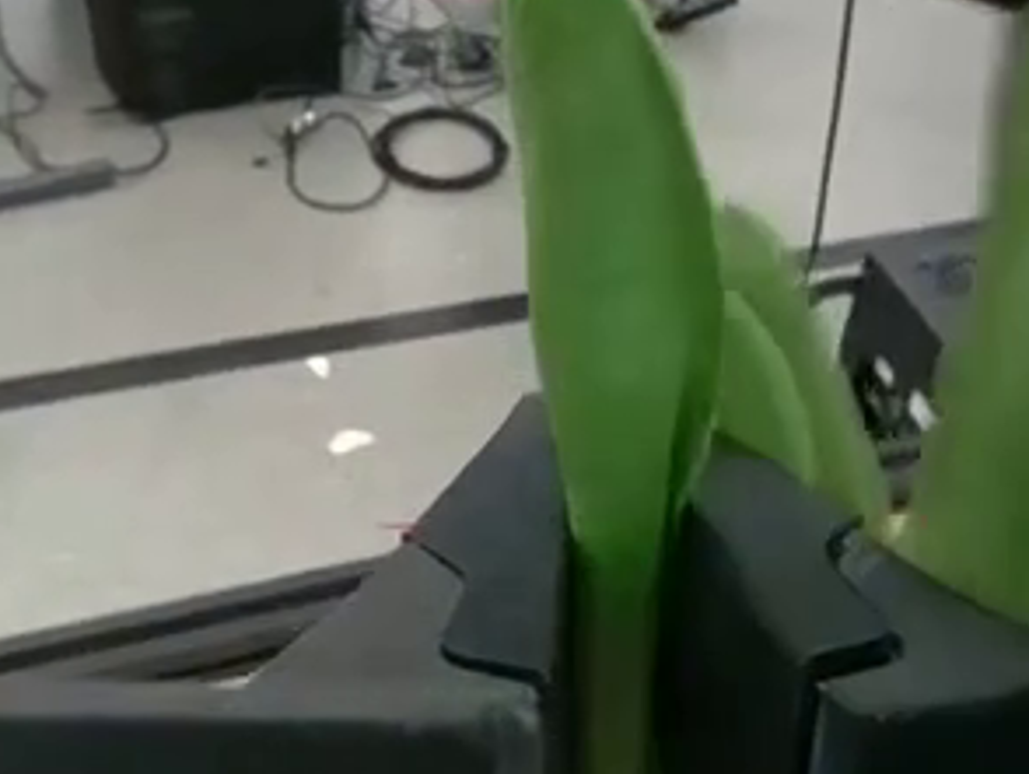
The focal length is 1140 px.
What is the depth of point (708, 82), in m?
2.624
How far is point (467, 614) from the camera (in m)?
0.064
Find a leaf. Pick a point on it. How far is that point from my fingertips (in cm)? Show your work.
Where the fingertips would meet: pixel (587, 459), depth ≈ 11.0 cm
Leaf: pixel (624, 278), depth ≈ 8.2 cm
Ahead = object depth - fingertip depth = 8.2 - 11.0 = -2.8 cm
Right of the fingertips ≈ 0.0 cm
Down from the fingertips ≈ -1.8 cm
Total distance = √(ahead² + right² + down²) = √((-2.8)² + 0.0² + (-1.8)²) = 3.3 cm
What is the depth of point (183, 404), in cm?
168.1
